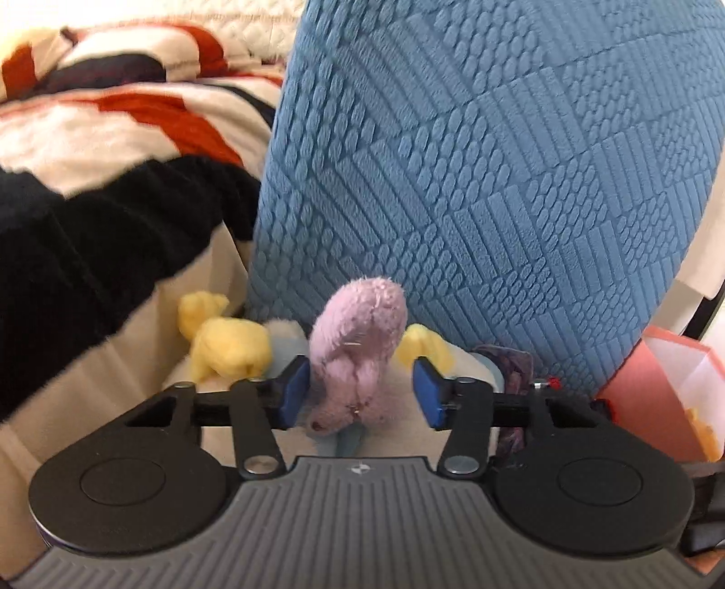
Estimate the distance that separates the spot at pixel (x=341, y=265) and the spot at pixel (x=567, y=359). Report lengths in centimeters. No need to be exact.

22 centimeters

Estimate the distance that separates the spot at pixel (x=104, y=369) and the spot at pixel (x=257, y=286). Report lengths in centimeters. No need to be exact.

13 centimeters

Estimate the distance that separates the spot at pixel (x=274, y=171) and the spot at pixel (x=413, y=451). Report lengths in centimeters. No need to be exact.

17 centimeters

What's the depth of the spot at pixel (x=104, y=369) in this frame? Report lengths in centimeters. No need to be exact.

12 centimeters

